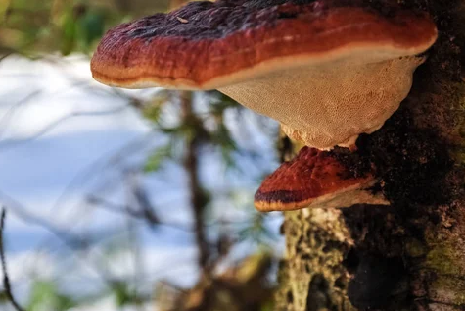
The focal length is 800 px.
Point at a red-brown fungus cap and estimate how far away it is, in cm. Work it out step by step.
Pixel: (316, 183)
Edges: (259, 187), (376, 181)
Size in the image = √((376 − 259)² + (187 − 181)²) = 117 px
Actual size ≈ 6.0 cm
Distance from the camera = focal length × actual size / size in the image = 800 × 6.0 / 117 = 41.0 cm
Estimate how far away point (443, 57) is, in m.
0.400
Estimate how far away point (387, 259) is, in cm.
43.1
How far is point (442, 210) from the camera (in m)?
0.417
